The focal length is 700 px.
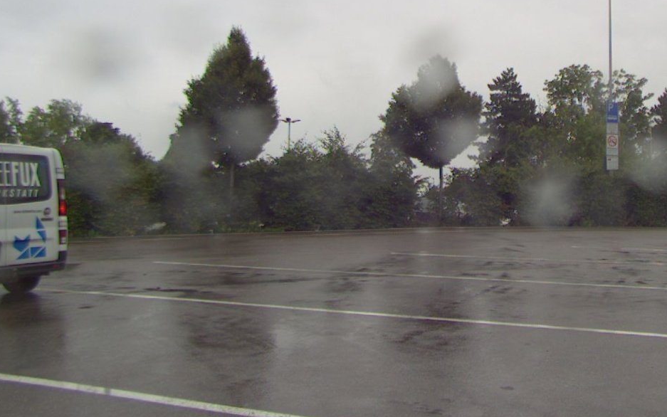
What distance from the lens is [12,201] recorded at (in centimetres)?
923

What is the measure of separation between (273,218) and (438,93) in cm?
725

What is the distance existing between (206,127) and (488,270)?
38.0 feet

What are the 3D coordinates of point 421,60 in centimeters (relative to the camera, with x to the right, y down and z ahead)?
(341, -551, 2669)

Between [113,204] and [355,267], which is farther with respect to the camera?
[355,267]

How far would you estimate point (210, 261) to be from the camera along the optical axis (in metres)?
13.5

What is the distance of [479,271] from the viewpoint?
86.8 feet

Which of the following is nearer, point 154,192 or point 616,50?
point 154,192

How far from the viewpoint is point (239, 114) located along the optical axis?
76.3ft

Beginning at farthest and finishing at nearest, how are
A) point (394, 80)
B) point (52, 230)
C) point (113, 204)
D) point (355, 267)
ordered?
point (394, 80)
point (355, 267)
point (113, 204)
point (52, 230)

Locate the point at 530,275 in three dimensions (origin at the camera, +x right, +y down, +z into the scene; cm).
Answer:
(315, 105, 1093)

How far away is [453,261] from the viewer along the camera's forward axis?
87.4 feet

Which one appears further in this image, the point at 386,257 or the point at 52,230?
the point at 386,257

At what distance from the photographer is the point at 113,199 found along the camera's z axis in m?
22.6

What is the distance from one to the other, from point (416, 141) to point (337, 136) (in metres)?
2.87

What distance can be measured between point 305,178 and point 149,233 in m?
5.23

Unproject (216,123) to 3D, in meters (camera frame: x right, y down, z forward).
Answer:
(-3.67, -2.63, 23.19)

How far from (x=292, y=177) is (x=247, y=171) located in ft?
4.87

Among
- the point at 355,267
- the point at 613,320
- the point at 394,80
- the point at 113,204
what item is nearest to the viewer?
the point at 113,204

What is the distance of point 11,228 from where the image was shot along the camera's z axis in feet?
30.2

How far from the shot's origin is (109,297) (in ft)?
74.1

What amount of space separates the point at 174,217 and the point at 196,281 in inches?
82.6

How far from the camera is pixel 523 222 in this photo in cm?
2692
